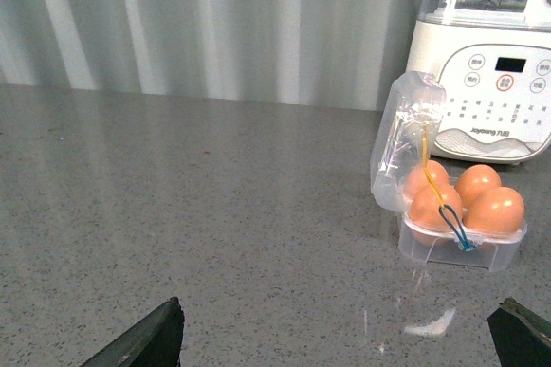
(1) how far is the egg at 496,212 off the gripper centerline, left or right?
[1] left by 5.8 inches
[2] right by 5.8 inches
Solution: 2
(2) So how far away from us is the egg at 496,212 in this picture?
[1] 3.2 inches
[2] 7.7 inches
[3] 11.9 inches
[4] 5.0 inches
Solution: 3
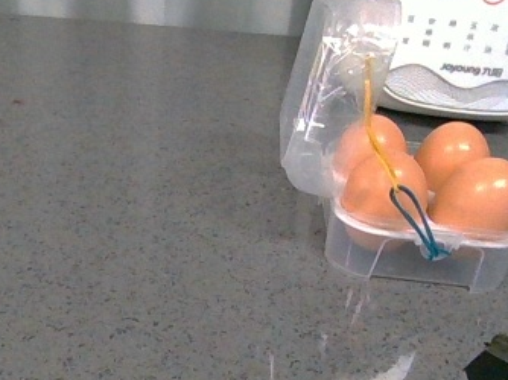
(3) how far is the egg at 482,198 off the gripper centerline, left or right?
[1] left by 5.8 inches
[2] right by 5.8 inches
Solution: 2
(4) So how far away from us is the egg at 482,198 in this picture?
[1] 36.7 inches
[2] 17.3 inches
[3] 25.2 inches
[4] 11.9 inches
Solution: 4
